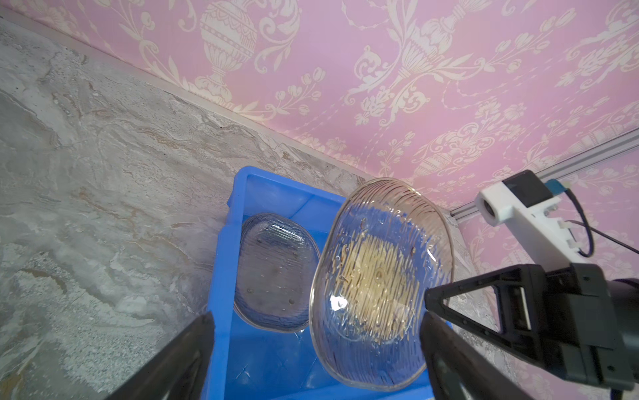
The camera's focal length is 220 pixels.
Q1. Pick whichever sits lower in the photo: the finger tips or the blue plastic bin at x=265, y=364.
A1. In the photo, the blue plastic bin at x=265, y=364 appears lower than the finger tips.

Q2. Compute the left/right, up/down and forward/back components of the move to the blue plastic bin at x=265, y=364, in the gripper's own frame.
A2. The TCP reaches the blue plastic bin at x=265, y=364 after a tool-frame translation of 63 millimetres left, 206 millimetres down and 95 millimetres forward.

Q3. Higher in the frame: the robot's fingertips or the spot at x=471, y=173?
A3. The spot at x=471, y=173 is higher in the frame.

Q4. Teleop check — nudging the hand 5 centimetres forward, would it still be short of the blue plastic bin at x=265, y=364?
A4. yes

